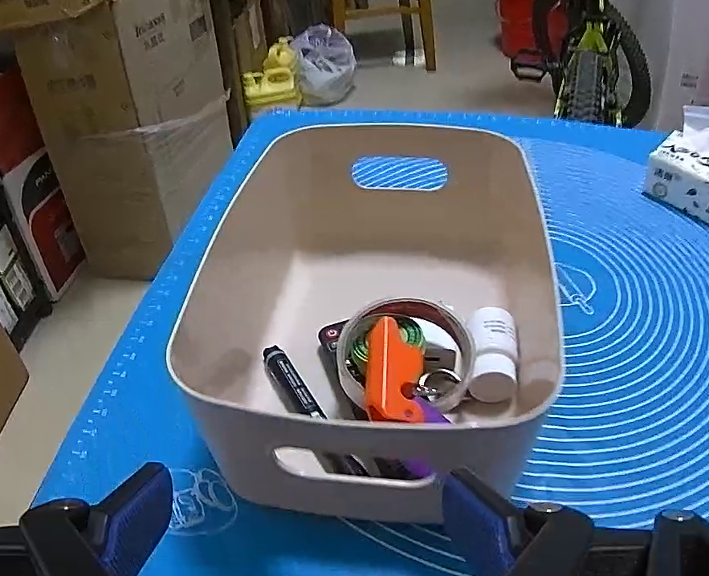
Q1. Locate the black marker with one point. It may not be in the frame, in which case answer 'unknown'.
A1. 295,383

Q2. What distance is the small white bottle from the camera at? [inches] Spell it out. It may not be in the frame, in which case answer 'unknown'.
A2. Fifteen inches.

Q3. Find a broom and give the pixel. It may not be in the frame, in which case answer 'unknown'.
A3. unknown

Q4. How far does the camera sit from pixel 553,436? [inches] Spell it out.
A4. Fifteen inches.

